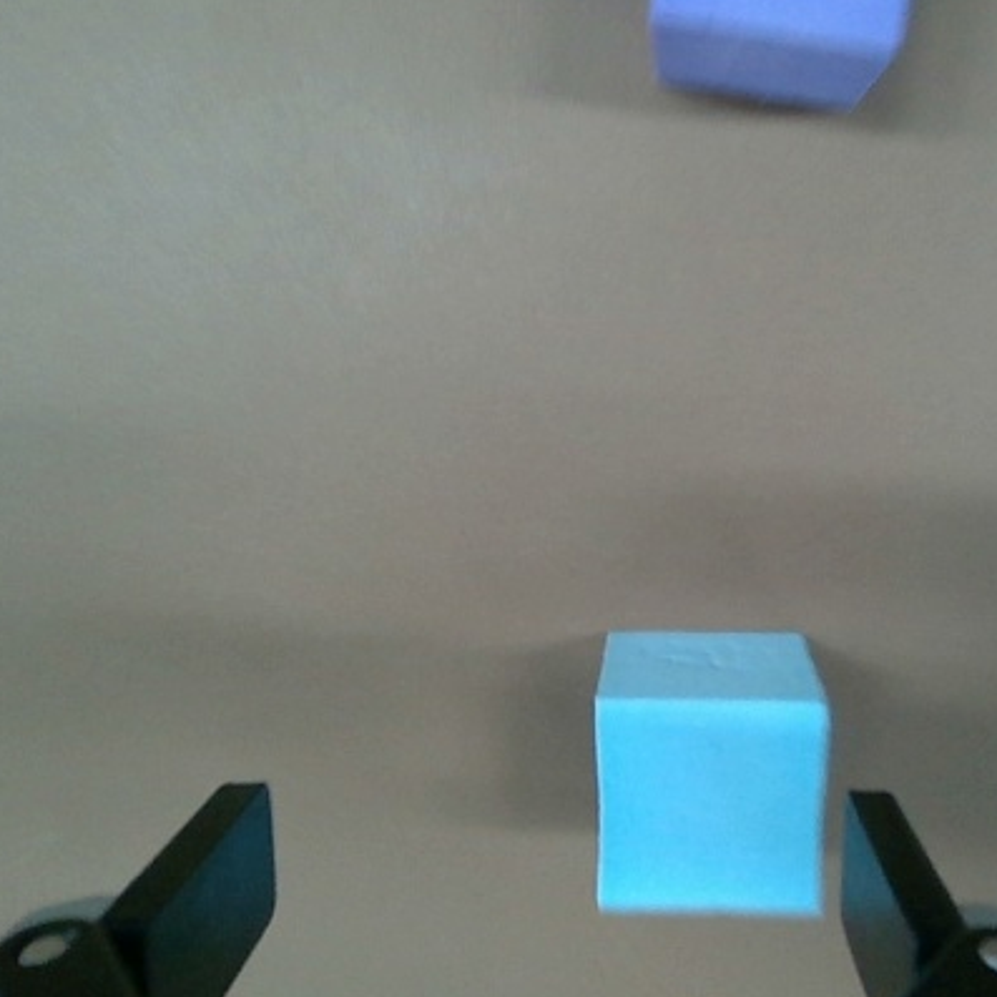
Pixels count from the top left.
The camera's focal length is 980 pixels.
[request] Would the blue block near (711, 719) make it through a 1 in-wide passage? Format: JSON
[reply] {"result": false}
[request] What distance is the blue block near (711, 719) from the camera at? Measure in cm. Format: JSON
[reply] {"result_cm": 24.9}
